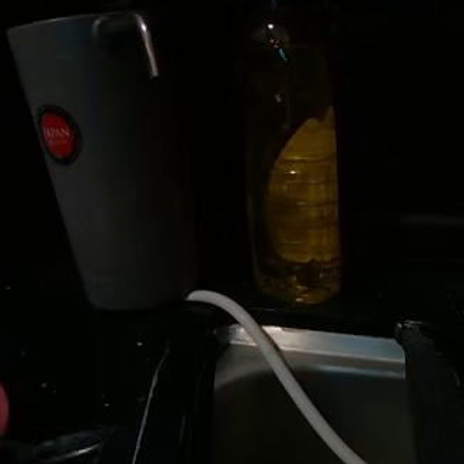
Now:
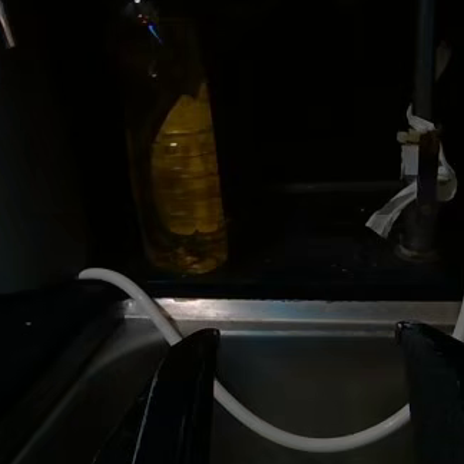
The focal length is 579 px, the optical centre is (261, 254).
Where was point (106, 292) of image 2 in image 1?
[214, 316]
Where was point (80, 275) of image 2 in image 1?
[190, 297]
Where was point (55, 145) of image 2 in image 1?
[176, 167]
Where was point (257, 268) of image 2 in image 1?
[370, 303]
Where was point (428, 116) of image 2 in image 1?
out of view
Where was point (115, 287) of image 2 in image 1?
[223, 311]
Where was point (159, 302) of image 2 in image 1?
[267, 331]
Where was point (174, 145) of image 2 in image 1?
[293, 172]
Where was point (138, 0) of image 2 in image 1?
[271, 26]
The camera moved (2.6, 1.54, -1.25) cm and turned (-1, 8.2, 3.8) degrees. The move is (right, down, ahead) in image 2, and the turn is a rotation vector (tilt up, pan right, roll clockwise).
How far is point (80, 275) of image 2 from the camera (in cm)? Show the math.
Match in image 1: (190, 297)
Lens distortion: small
Without the rotation = (190, 297) rotated by (1, -8.2, -3.8) degrees = (107, 295)
Parallax in x = 107 - 80 = 27 px
Pixels from centre = 107 - 261 = -154 px
Depth = (focal length × move right - pixels from centre × move ahead) / parallax = (579 × 2.6 - (-154) × (-1.25)) / 27 = (1505.4 - 192.5) / 27 = 1312.9 / 27 = 48.6 cm
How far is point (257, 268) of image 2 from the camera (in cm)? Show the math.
Match in image 1: (370, 303)
Lens distortion: small
Without the rotation = (370, 303) rotated by (1, -8.2, -3.8) degrees = (288, 288)
Parallax in x = 288 - 257 = 31 px
Pixels from centre = 288 - 261 = 27 px
Depth = (focal length × move right - pixels from centre × move ahead) / parallax = (579 × 2.6 - 27 × (-1.25)) / 31 = (1505.4 - (-33.75)) / 31 = 1539.15 / 31 = 49.7 cm
